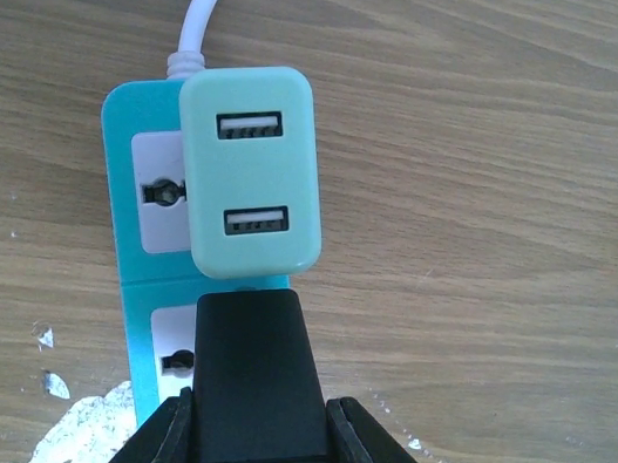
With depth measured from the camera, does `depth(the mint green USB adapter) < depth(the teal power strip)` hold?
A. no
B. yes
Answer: B. yes
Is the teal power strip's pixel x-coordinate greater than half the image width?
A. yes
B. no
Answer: B. no
